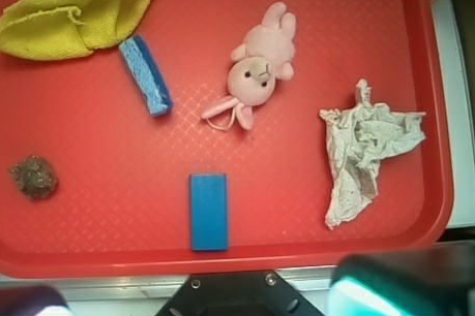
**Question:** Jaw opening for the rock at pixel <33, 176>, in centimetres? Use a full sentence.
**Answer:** The breadth of the rock at pixel <33, 176> is about 3.3 centimetres.

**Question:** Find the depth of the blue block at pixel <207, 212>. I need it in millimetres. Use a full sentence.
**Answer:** The range from the camera to the blue block at pixel <207, 212> is 268 millimetres.

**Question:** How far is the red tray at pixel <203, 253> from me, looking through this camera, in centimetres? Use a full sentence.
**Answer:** The estimated depth of the red tray at pixel <203, 253> from the camera is 27.2 centimetres.

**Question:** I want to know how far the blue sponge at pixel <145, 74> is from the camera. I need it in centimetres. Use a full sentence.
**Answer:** Relative to the camera, the blue sponge at pixel <145, 74> sits at a depth of 26.4 centimetres.

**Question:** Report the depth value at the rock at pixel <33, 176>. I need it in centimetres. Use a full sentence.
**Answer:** From the viewpoint of this photo, the rock at pixel <33, 176> is 27.2 centimetres away.

